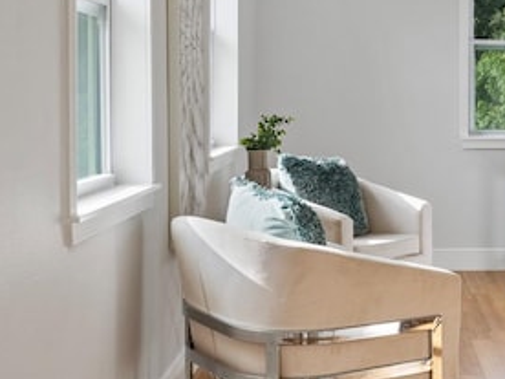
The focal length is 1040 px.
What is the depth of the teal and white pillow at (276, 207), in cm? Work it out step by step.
Opposite edges: (228, 200), (325, 233)
Physical span ~ 36.2 cm
Span in pixels = sqrt((325 - 228)**2 + (233 - 200)**2) = 102 px
Distance from the camera = focal length * physical span / span in pixels = 1040 * 36.2 / 102 = 369.1 cm
